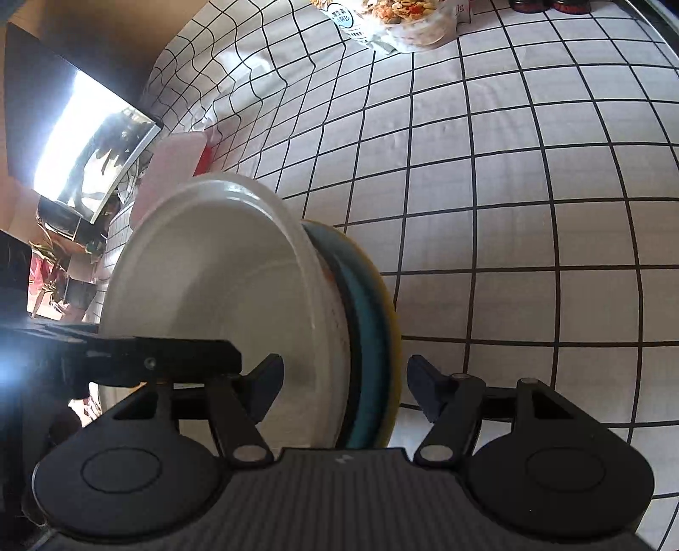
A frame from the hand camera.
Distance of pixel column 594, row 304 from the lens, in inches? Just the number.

5

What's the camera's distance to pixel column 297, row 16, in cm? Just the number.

30

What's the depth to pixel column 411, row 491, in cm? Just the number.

4

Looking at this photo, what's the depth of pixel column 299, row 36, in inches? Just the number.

13

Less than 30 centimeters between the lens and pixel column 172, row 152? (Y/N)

N.

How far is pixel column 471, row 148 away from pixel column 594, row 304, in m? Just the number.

0.13

